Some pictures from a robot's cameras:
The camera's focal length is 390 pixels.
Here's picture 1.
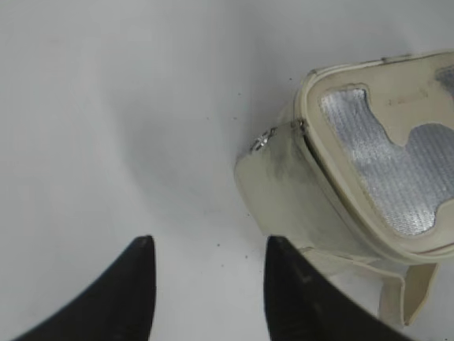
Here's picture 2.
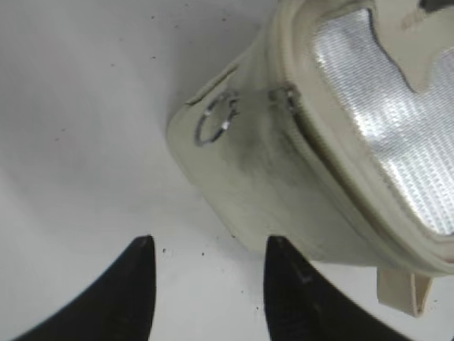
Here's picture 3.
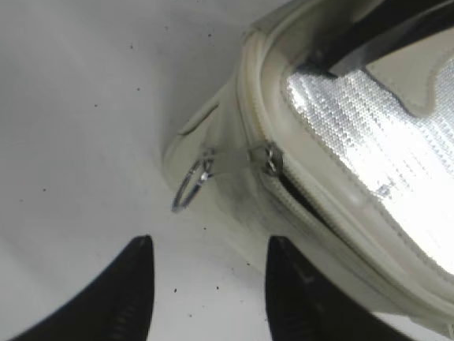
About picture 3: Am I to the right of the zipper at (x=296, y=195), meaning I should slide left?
No
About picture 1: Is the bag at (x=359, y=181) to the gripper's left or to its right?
Relative to the gripper, the bag at (x=359, y=181) is on the right.
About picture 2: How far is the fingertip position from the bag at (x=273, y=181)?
The straight-line distance between the gripper tips and the bag at (x=273, y=181) is 3.1 inches.
